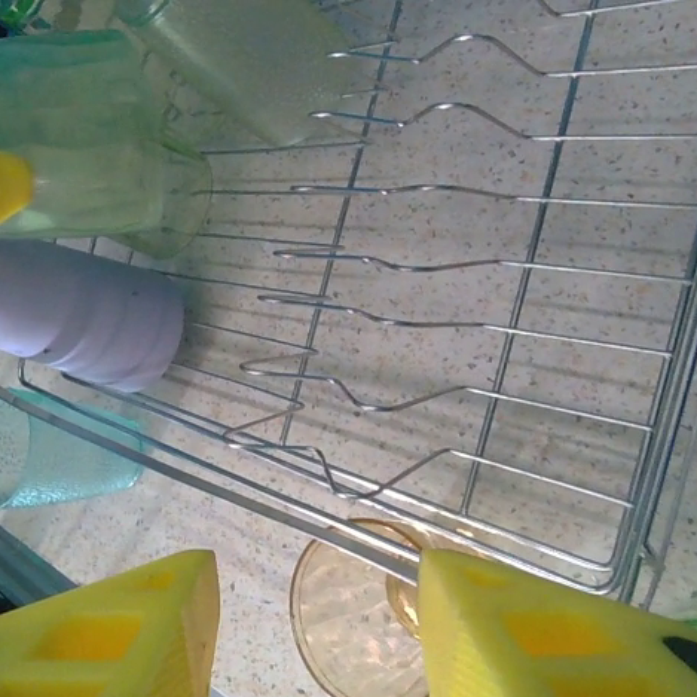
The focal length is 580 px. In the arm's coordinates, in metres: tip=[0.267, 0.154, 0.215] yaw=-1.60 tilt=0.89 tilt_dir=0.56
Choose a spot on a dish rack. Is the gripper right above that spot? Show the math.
Dish rack: pixel (449, 297)
Going straight down, the gripper lands at: (578, 531)
Offset right in the image: about -0.052 m
Offset up in the image: about 0.120 m
Image right, in the arm's axes = (cos(yaw), sin(yaw)) = (cos(-1.60), sin(-1.60)) = (-0.029, -1.000)
Image up, in the arm's axes = (-sin(yaw), cos(yaw)) = (1.000, -0.029)
Move = offset right * image right + offset up * image up = -0.052 * (-0.029, -1.000) + 0.120 * (1.000, -0.029) = (0.122, 0.049) m
Target = tip + move = (0.267, 0.154) + (0.122, 0.049) = (0.389, 0.203) m
Distance to move = sqrt(0.122^2 + 0.049^2) = 0.131 m
Lined up (within 0.02 m)? 0.131 >= 0.02, so no
